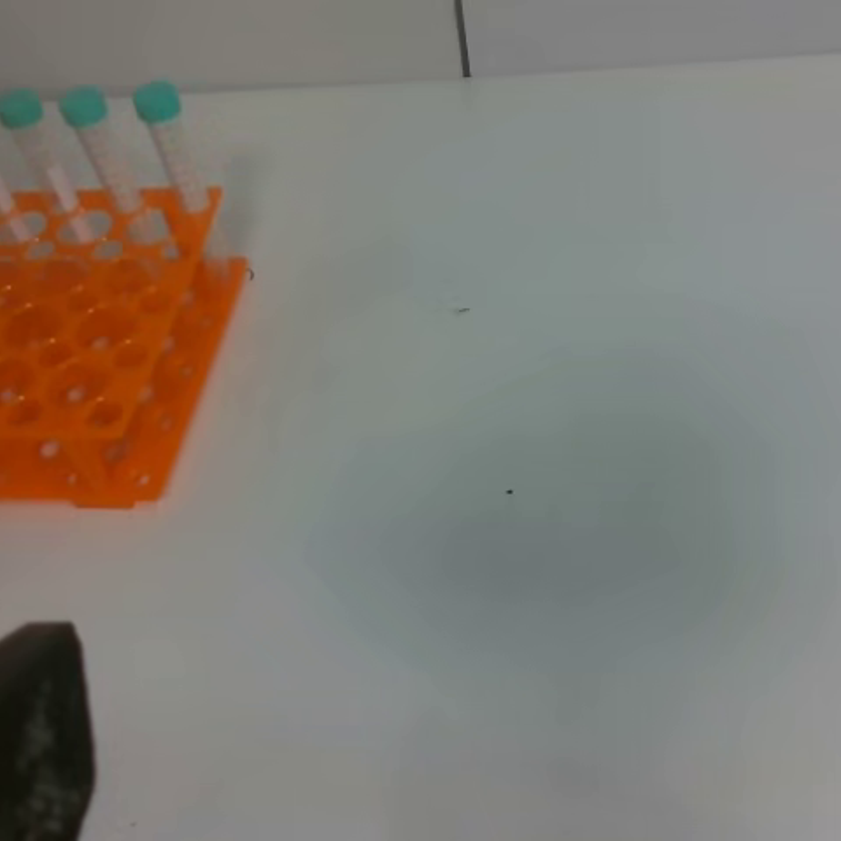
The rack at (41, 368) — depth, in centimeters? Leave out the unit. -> 47.3
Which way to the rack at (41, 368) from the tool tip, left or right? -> left
